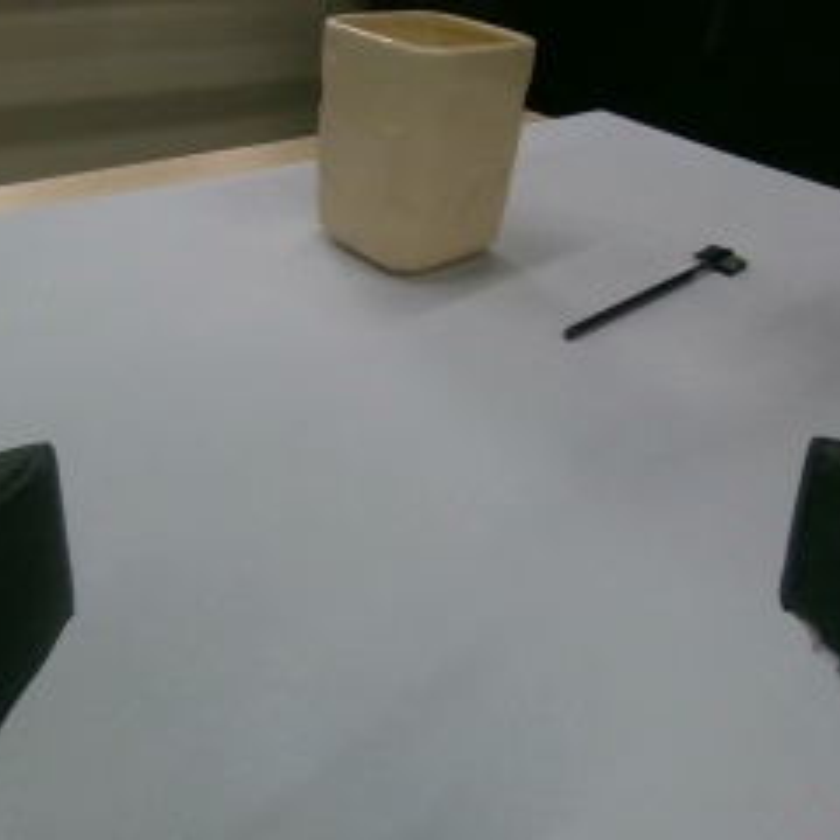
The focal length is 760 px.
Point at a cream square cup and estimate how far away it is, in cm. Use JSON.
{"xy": [425, 68], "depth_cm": 32.8}
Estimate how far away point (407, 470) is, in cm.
27.1
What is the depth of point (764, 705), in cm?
20.4
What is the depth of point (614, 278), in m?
0.412
